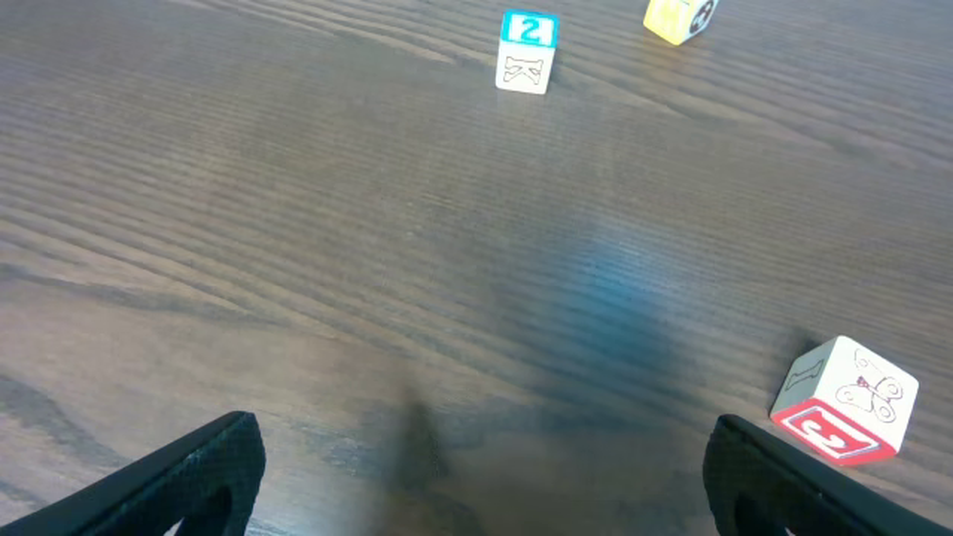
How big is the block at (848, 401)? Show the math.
Real span ≈ 4.2 cm
Endpoints: (819, 451), (877, 354)
Apparent span = √((877 - 819)² + (451 - 354)²) = 113 px
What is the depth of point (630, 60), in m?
0.299
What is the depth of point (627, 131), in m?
0.266
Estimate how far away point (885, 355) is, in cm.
20.7
